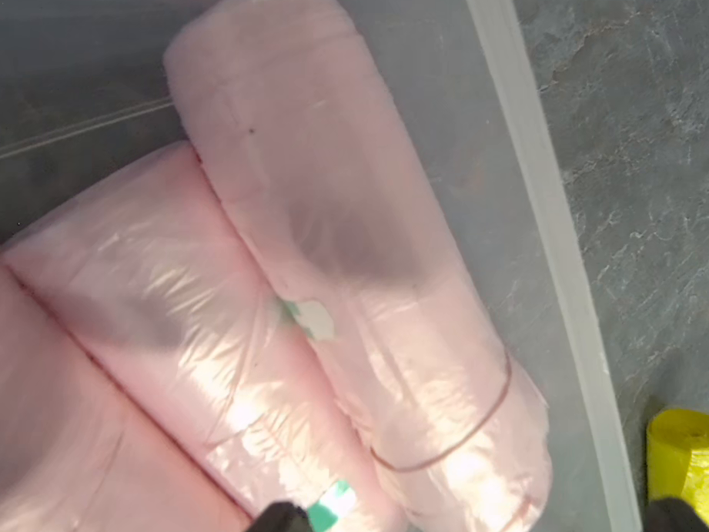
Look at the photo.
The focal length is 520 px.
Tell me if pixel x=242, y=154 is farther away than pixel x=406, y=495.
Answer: Nope
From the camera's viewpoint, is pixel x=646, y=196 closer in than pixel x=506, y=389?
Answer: Nope
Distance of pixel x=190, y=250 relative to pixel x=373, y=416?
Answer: 5.9 cm
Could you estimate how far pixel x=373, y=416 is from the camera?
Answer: 13.9 cm
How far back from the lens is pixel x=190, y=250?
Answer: 12.9 cm
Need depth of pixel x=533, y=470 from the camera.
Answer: 13.6 cm
